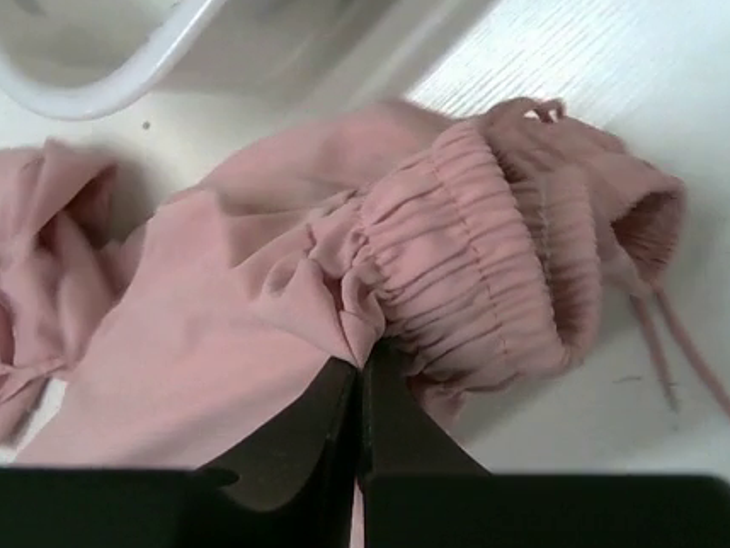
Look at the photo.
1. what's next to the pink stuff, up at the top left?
a pale object with a rounded white rim
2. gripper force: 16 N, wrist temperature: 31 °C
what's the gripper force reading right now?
the gripper force is 16 N.
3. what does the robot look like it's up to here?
it seems to be gripping a pink garment near its gathered elastic part, maybe to move or straighten it.
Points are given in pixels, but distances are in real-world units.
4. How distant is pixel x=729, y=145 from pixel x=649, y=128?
About 40 millimetres.
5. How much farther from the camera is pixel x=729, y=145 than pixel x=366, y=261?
About 192 millimetres.
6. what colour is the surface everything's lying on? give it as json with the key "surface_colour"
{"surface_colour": "white"}
